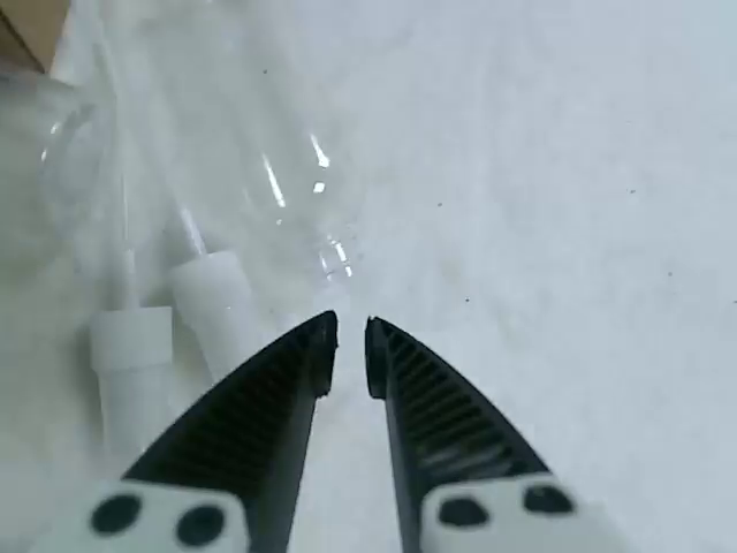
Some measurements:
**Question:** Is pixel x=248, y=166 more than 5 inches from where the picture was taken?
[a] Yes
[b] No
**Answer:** a

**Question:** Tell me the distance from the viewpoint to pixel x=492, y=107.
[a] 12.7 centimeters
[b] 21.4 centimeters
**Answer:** b

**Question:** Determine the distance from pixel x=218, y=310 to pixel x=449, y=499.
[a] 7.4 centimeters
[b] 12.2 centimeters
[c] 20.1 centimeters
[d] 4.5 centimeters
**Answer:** b

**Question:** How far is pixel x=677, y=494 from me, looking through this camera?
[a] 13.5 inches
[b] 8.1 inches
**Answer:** b

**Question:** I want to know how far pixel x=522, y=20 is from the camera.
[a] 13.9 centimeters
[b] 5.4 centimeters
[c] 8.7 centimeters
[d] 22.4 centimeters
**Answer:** d

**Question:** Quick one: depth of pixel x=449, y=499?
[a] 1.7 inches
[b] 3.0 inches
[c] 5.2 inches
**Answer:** b

